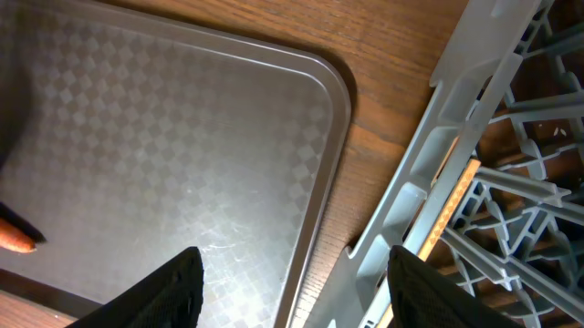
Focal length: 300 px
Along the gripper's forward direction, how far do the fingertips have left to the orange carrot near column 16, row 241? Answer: ~16.0 cm
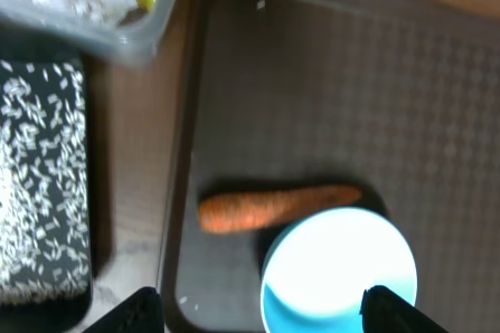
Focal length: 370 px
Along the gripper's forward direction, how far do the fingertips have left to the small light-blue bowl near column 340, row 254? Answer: ~17.6 cm
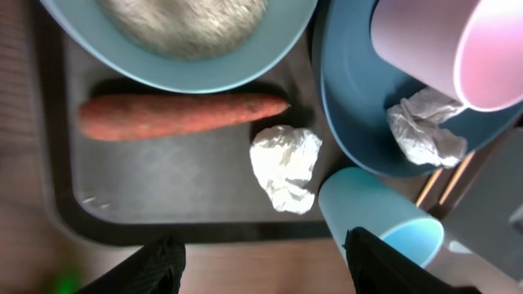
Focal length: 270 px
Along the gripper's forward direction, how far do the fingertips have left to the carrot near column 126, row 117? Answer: ~7.2 cm
